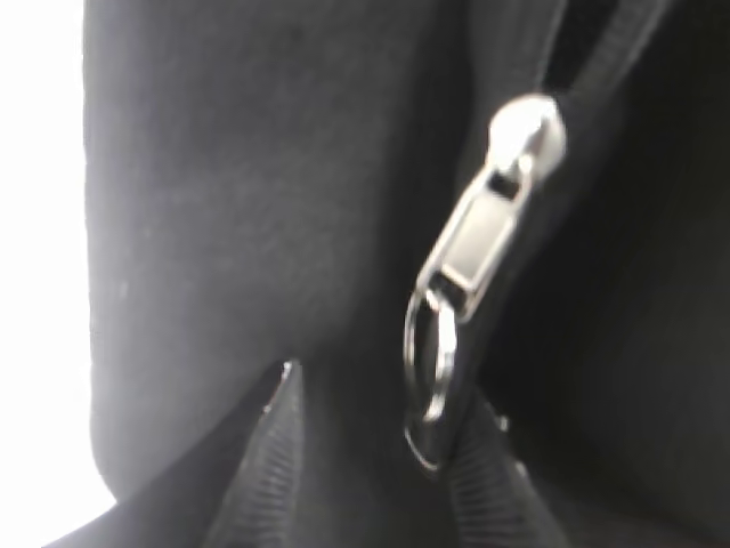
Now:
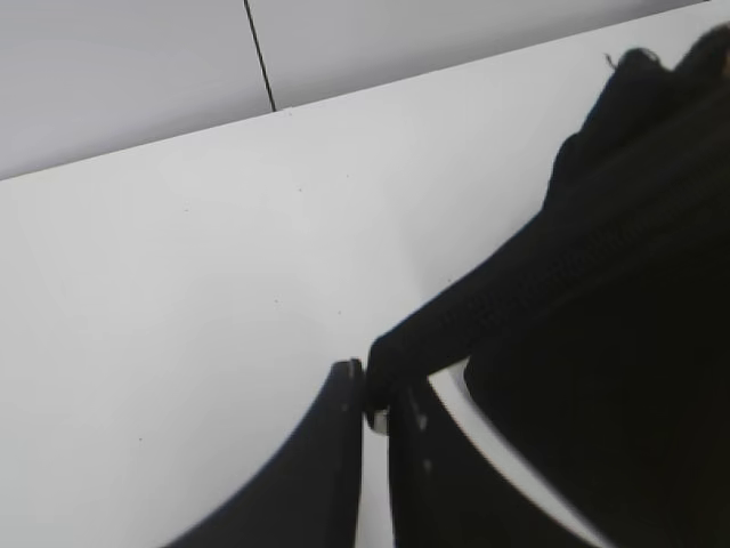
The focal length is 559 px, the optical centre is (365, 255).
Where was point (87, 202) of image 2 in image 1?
out of view
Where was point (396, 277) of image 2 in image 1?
out of view
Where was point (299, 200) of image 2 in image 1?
out of view
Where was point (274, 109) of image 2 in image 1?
out of view
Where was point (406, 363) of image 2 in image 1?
moved
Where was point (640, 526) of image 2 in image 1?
out of view
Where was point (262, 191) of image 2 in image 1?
out of view
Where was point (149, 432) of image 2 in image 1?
out of view
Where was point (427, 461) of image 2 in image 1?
on the gripper
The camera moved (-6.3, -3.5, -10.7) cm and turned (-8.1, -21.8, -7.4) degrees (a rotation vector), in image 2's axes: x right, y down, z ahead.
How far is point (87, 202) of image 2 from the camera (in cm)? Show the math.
In image 1: out of view, so can't triangulate
Depth by eye ≈ 38.1 cm
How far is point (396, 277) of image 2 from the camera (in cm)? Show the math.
In image 1: out of view, so can't triangulate
Depth by eye ≈ 32.2 cm
